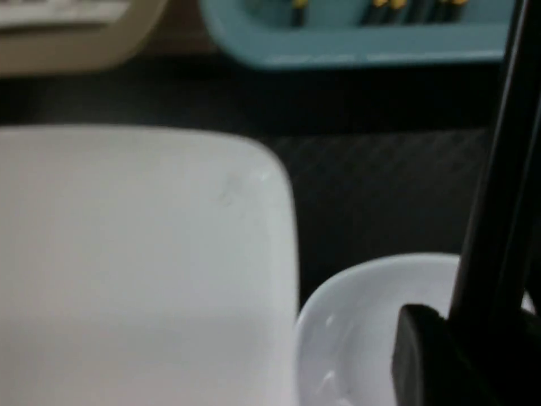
Question: In three-dimensional space, how far apart are the chopsticks at (522,168) and the surface at (292,373), in centimetres?
Answer: 20.4cm

Question: How far from the surface at (433,35) is the surface at (217,159), in centimetres?
Answer: 12.3cm

Question: From where this photo was taken, how far away is the surface at (377,358), in centimetres?
Answer: 28.6cm

Question: Which of these two is further from the camera: the chopsticks at (522,168), the surface at (292,373)?
Answer: the surface at (292,373)

Question: the depth at the surface at (317,384), in centimetres?
Answer: 27.4cm

Question: Estimate the camera's range to the surface at (217,159). Answer in centimetres.
Answer: 27.0cm

